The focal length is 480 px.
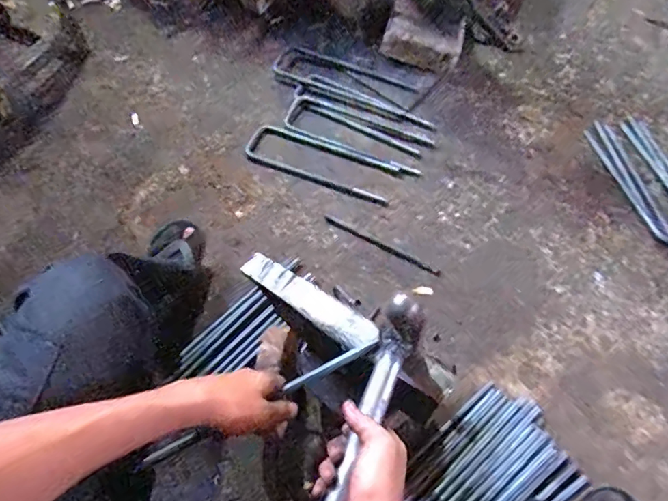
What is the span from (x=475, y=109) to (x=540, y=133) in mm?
174

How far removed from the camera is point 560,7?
1.457 meters

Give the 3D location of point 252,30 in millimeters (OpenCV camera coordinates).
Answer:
(-225, -608, 1335)

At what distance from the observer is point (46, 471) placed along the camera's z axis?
356 millimetres

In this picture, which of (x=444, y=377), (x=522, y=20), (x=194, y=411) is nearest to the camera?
(x=194, y=411)

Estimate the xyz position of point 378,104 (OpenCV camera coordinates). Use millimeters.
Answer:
(115, -381, 1263)

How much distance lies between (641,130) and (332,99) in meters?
0.794

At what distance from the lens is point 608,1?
1.462 m

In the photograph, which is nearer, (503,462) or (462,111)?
(503,462)

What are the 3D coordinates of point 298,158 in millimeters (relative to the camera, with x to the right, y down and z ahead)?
(-86, -222, 1163)

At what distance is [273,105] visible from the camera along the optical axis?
125.0 centimetres

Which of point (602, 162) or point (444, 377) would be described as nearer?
point (444, 377)

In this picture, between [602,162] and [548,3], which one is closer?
[602,162]

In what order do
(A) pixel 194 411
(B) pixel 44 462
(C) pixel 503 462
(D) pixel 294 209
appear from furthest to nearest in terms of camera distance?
(D) pixel 294 209 → (C) pixel 503 462 → (A) pixel 194 411 → (B) pixel 44 462

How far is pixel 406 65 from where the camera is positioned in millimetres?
1254

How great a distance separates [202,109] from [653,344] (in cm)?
115.5

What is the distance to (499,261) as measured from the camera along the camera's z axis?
1.055 m

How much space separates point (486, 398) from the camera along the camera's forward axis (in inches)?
35.39

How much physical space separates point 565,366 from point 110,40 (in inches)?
54.77

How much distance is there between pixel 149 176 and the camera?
1152 mm

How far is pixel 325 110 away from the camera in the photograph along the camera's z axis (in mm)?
1246

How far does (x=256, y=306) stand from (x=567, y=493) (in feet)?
2.122

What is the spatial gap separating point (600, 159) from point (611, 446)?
675mm
